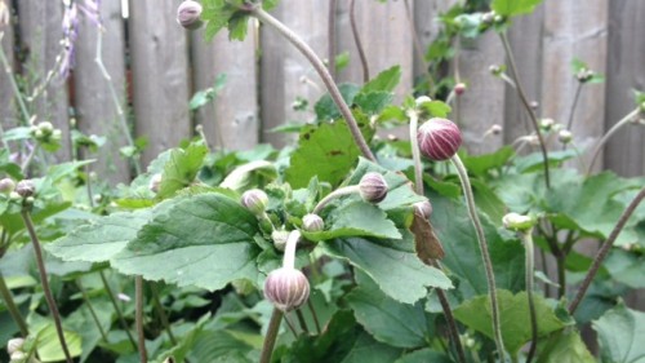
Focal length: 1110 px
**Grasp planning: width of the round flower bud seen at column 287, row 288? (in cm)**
1 centimetre.

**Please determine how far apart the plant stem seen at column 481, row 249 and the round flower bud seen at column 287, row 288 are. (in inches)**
4 inches.

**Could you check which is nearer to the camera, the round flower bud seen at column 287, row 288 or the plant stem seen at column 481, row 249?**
The round flower bud.

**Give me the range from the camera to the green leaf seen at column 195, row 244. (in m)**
0.30 metres.

